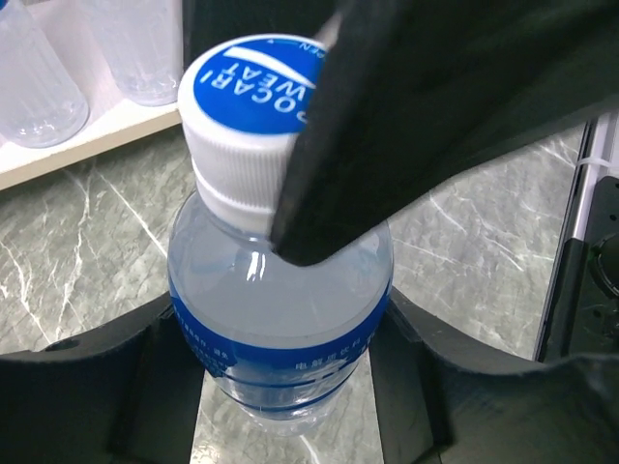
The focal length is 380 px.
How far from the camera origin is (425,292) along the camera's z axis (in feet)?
1.02

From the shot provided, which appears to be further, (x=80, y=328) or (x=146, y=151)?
(x=146, y=151)

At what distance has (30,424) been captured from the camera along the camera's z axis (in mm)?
52

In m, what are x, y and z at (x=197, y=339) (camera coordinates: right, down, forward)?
(-0.026, 0.025, 0.089)

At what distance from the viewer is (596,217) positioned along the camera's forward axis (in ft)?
1.12

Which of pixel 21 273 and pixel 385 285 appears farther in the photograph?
pixel 21 273

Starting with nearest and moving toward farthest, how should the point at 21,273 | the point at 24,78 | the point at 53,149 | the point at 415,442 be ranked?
the point at 415,442 < the point at 24,78 < the point at 53,149 < the point at 21,273

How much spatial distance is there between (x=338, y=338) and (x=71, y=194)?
0.34 meters

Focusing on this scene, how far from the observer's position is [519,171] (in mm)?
373

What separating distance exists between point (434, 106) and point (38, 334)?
338 mm

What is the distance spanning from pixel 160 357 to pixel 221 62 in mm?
66

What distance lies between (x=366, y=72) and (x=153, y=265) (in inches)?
12.18

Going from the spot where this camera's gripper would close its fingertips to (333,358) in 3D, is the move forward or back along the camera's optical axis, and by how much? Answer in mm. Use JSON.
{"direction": "back", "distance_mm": 57}

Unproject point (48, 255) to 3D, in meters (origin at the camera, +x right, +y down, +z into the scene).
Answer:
(-0.217, 0.018, 0.313)

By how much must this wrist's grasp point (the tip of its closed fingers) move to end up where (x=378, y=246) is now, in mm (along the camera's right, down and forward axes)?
(23, -15, -55)

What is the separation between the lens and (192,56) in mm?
71

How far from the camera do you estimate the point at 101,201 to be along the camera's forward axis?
34.0 centimetres

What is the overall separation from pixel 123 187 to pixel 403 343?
33.0 cm

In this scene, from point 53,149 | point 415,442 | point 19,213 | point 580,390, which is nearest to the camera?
point 580,390

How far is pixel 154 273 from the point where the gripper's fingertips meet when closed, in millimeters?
201

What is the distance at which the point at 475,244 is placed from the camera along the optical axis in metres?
0.33

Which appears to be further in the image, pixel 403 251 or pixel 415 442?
pixel 403 251

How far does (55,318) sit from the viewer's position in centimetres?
29.0

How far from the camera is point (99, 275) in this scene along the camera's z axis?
1.008 feet

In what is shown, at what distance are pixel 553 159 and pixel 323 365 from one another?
1.295 ft

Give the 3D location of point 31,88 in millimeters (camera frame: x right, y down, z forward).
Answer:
(-185, -98, 251)

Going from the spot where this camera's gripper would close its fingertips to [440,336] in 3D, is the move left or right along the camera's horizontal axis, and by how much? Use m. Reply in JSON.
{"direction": "right", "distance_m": 0.036}
